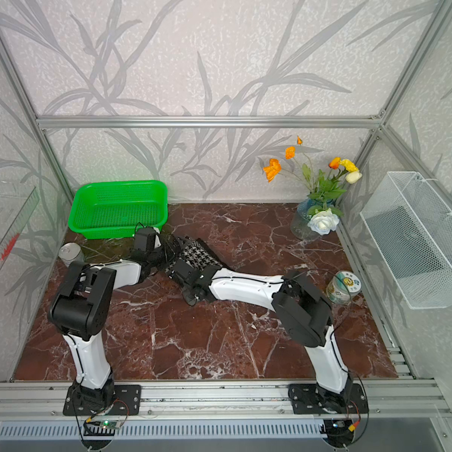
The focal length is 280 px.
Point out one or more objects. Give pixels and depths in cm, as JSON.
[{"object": "glass vase with flowers", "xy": [317, 215], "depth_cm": 83.0}, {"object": "green plastic basket", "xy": [98, 209], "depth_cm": 120.7}, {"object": "white wire mesh basket", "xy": [421, 256], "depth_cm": 87.5}]
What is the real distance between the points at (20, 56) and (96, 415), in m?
1.022
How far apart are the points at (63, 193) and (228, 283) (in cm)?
88.7
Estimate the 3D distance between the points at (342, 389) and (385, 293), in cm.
51.6
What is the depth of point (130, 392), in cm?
75.9
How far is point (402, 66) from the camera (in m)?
0.846
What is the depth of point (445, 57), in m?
0.747
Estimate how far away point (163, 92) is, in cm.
90.8
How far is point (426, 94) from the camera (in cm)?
81.1
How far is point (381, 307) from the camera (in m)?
0.970
